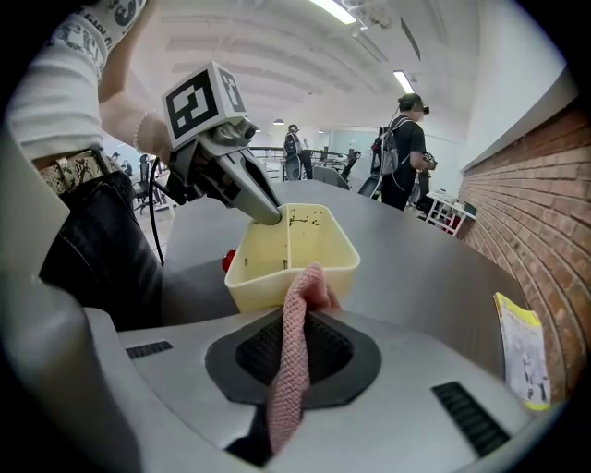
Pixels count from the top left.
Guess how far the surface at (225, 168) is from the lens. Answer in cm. 11.8 cm
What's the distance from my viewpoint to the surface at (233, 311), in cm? 15.3 cm
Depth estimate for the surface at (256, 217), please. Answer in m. 0.159 m
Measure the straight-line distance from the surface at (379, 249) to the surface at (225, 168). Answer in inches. 12.6 in
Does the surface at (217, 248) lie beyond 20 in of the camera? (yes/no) no
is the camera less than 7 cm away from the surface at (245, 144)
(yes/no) no
